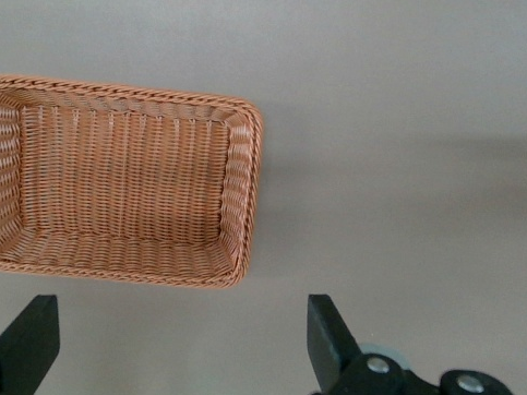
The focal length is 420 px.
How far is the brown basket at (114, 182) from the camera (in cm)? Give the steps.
Actual size: about 23.8 cm
Edges: (103, 278), (119, 85)
Apparent size = sqrt((119 - 103)^2 + (278 - 85)^2) = 194 px
Distance from the camera = focal length * actual size / apparent size = 420 * 23.8 / 194 = 51.5 cm
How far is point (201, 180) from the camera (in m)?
0.569
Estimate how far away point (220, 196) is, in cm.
57.2
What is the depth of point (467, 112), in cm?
56.8
